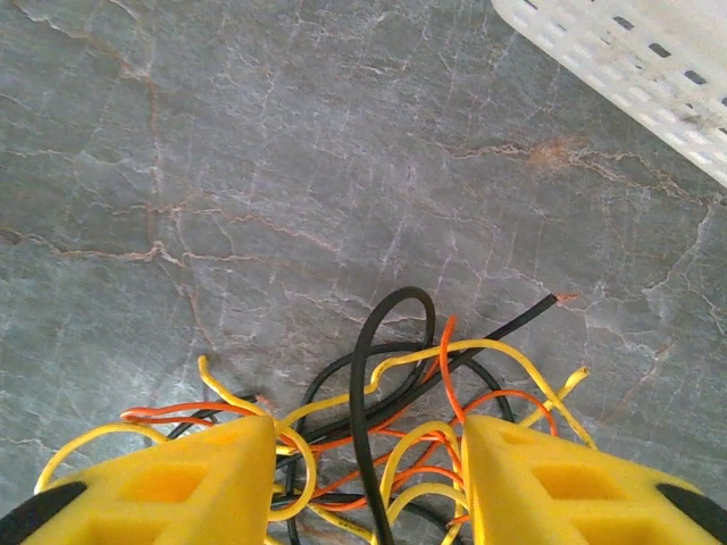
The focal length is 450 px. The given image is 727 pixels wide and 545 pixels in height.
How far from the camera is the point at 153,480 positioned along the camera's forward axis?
0.070 meters

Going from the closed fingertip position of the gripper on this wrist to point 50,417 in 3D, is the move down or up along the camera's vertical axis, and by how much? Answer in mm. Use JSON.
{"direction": "down", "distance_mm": 23}

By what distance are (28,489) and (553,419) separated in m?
0.203

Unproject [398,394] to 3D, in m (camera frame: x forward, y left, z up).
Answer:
(0.166, -0.011, -0.047)

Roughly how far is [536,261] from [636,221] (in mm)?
39

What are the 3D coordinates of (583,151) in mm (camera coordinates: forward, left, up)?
(162, -79, 43)

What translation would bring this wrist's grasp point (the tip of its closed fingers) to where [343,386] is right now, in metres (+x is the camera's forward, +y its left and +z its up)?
(0.074, 0.010, -0.009)

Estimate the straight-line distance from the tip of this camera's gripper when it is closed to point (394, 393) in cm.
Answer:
7.4

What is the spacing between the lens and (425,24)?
0.531 ft

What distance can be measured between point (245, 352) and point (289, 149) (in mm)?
78

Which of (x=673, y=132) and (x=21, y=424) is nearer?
(x=673, y=132)

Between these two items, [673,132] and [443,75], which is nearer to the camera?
[673,132]

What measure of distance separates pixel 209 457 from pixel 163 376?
11.2 cm

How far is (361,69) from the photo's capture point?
0.163 m

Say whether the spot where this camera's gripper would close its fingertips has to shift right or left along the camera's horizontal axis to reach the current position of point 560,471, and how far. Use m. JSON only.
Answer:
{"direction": "right", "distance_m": 0.031}

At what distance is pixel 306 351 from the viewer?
0.550 ft

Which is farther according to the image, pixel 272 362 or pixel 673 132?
pixel 272 362

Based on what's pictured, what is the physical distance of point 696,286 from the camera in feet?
0.533

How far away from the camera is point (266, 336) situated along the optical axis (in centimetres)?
16.8

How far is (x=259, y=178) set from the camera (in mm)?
166

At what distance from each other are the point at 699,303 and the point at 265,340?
0.162m

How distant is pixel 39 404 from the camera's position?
171mm

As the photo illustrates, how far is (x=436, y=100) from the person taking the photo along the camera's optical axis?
0.534ft

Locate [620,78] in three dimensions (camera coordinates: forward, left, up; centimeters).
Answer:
(12.8, -7.3, 5.5)
